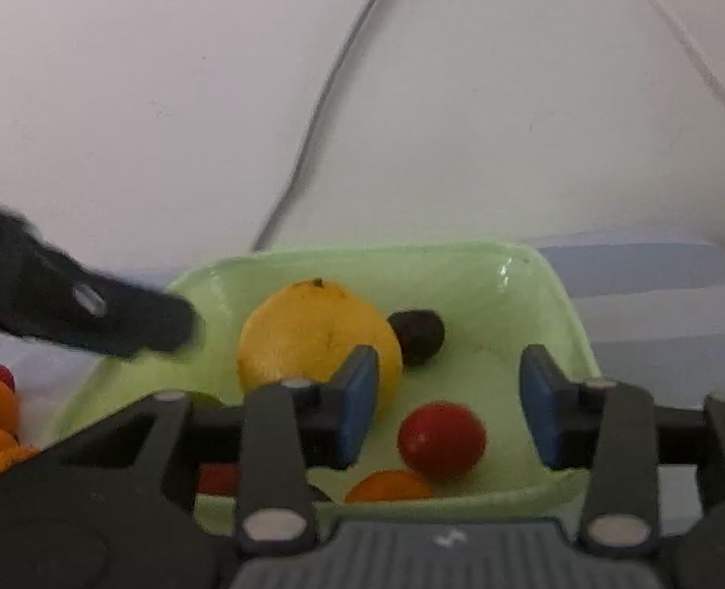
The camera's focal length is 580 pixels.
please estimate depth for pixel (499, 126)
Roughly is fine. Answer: about 15 in
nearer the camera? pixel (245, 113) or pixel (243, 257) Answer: pixel (243, 257)
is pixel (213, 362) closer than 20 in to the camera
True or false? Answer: true
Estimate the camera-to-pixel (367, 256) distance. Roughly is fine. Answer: about 11 in
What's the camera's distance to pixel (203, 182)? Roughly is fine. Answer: about 17 in
